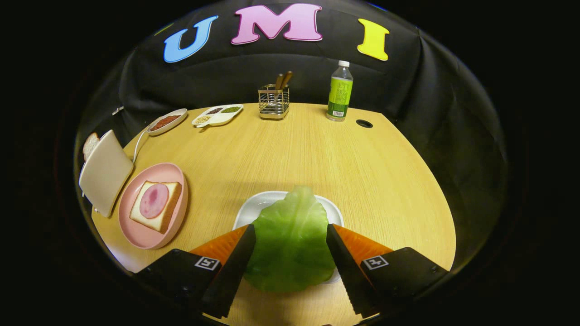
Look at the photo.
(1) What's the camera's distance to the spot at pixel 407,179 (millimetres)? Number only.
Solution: 242
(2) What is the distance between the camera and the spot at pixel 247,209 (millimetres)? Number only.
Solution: 188
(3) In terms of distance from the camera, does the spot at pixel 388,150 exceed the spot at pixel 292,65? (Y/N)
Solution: N
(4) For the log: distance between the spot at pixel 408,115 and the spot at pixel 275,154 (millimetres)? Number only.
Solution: 800
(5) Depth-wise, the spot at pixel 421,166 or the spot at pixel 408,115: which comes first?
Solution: spot at pixel 421,166
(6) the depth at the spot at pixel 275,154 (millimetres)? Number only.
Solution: 295
